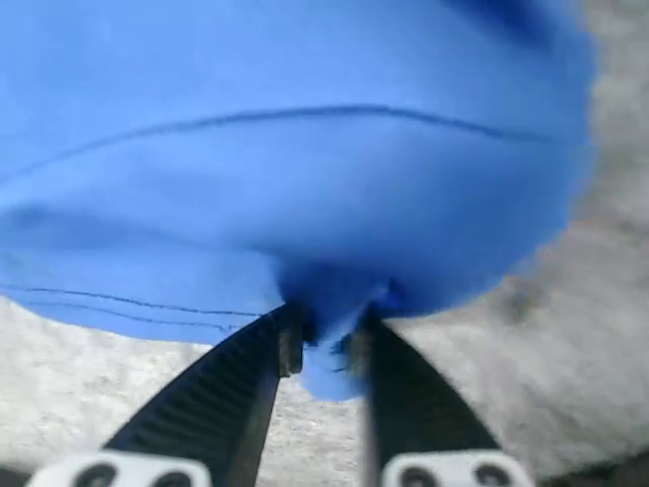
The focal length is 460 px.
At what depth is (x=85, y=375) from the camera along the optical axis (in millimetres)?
163

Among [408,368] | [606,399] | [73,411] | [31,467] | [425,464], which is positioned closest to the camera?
[425,464]

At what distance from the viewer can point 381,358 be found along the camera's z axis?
10.8 centimetres

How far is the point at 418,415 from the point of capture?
0.090m

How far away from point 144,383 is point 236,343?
70 mm

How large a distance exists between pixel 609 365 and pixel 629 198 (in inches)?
2.09

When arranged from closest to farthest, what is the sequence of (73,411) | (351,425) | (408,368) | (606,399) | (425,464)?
(425,464) → (408,368) → (606,399) → (351,425) → (73,411)

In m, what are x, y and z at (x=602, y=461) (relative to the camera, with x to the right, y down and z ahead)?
(0.087, 0.071, 0.149)

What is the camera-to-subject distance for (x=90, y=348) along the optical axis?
148mm

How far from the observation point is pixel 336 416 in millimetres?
155

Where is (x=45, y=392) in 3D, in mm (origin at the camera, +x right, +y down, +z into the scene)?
(-113, 58, 179)

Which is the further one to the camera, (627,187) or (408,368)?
(408,368)

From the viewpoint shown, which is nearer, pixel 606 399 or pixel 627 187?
pixel 627 187

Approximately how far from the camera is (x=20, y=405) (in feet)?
0.635

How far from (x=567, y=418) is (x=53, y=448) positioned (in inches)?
9.20

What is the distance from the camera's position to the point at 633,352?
109mm

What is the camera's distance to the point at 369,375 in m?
0.102

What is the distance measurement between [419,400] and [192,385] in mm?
47

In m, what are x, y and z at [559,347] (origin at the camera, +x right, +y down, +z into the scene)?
(0.055, 0.025, 0.112)

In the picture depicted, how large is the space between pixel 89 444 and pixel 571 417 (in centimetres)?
20.5

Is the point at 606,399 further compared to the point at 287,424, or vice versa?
the point at 287,424

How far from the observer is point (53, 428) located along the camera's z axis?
0.207 metres

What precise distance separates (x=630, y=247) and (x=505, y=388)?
57mm
